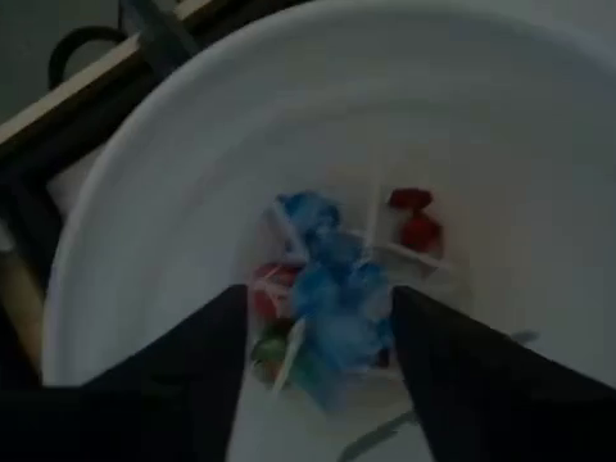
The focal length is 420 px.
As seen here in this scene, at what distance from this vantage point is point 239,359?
0.091 metres

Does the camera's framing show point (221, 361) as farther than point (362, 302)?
No

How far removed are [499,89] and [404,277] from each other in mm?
99

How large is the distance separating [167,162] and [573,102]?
10.0 centimetres

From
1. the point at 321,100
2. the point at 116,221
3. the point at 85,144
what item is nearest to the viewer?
the point at 116,221

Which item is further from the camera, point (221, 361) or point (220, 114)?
point (220, 114)

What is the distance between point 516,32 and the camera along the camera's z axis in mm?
93

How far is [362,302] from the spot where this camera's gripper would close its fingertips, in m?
0.065

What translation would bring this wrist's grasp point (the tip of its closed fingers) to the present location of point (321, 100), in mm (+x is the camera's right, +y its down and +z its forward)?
(-1, -57, 9)

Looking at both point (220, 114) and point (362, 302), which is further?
point (362, 302)

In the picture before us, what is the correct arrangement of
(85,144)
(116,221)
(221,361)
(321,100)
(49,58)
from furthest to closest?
(49,58), (85,144), (321,100), (116,221), (221,361)

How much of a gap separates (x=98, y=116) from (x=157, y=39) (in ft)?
0.161

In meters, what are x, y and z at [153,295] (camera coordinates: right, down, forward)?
(-0.044, 0.018, 0.115)

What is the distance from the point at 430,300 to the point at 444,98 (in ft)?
0.193

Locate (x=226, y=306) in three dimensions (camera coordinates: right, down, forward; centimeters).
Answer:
(-1.8, 1.6, 9.0)

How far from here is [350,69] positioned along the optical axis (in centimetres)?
11.1

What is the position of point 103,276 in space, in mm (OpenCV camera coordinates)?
(-50, 11, 98)

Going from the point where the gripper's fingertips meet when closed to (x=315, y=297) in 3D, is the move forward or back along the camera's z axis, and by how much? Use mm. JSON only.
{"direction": "forward", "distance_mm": 62}

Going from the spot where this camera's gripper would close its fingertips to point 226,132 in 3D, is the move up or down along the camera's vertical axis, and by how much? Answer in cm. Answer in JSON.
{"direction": "up", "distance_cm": 4.7}

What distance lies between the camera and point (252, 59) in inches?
3.79

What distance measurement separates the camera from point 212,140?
0.362 feet

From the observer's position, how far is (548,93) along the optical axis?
4.08 inches

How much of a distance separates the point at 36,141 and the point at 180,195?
0.144 metres

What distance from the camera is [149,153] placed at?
9.6 cm

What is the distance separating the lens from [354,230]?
186 mm

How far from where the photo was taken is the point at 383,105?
0.417 ft

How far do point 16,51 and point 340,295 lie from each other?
1.414m
